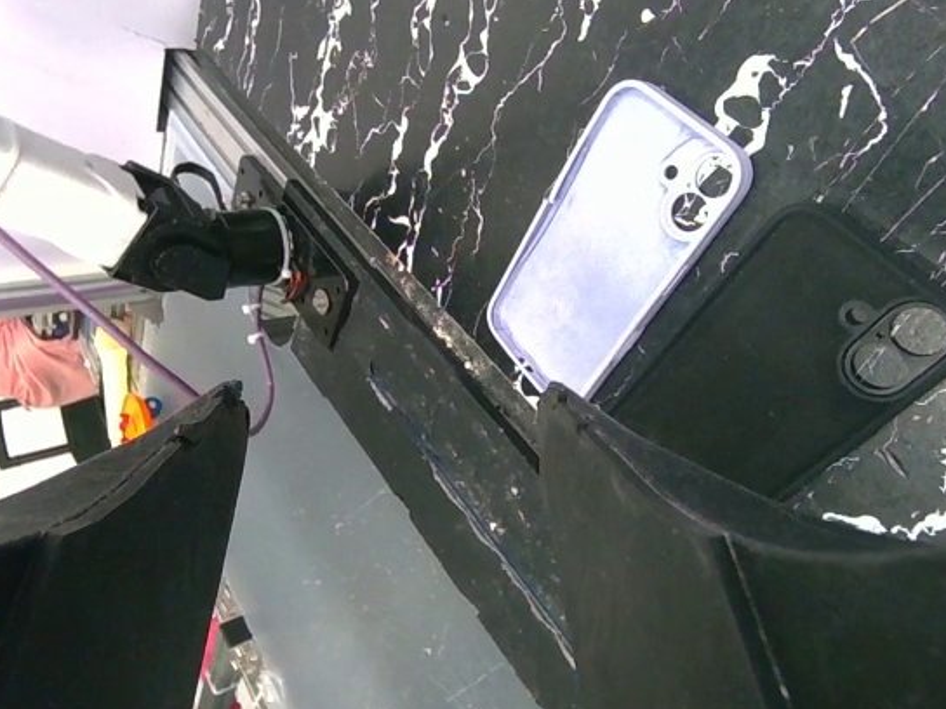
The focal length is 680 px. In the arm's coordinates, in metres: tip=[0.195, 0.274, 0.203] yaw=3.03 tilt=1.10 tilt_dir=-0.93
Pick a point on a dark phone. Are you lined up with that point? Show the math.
Dark phone: at (819, 337)
Going straight down, the gripper lands at: (782, 314)
Offset right in the image ≈ 0.013 m
Offset up in the image ≈ -0.007 m
Image right, in the arm's axes = (cos(yaw), sin(yaw)) = (cos(3.03), sin(3.03)) = (-0.994, 0.111)
Image up, in the arm's axes = (-sin(yaw), cos(yaw)) = (-0.111, -0.994)
Move = offset right × image right + offset up × image up = 0.013 × (-0.994, 0.111) + (-0.007) × (-0.111, -0.994) = (-0.012, 0.008) m
Goal = tip + move = (0.195, 0.274) + (-0.012, 0.008) = (0.183, 0.282) m
Distance to move = √((-0.012)² + 0.008²) = 0.014 m
Lined up (within 0.02 m)? 0.014 < 0.02, so yes
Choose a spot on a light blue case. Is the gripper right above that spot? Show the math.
Light blue case: at (618, 230)
Going straight down, the gripper lands at: (782, 314)
Offset right in the image ≈ -0.076 m
Offset up in the image ≈ 0.029 m
Image right, in the arm's axes = (cos(yaw), sin(yaw)) = (cos(3.03), sin(3.03)) = (-0.994, 0.111)
Image up, in the arm's axes = (-sin(yaw), cos(yaw)) = (-0.111, -0.994)
Move = offset right × image right + offset up × image up = -0.076 × (-0.994, 0.111) + 0.029 × (-0.111, -0.994) = (0.072, -0.037) m
Goal = tip + move = (0.195, 0.274) + (0.072, -0.037) = (0.267, 0.237) m
Distance to move = √(0.072² + (-0.037)²) = 0.081 m
Lined up (within 0.02 m)? 0.081 ≥ 0.02, so no
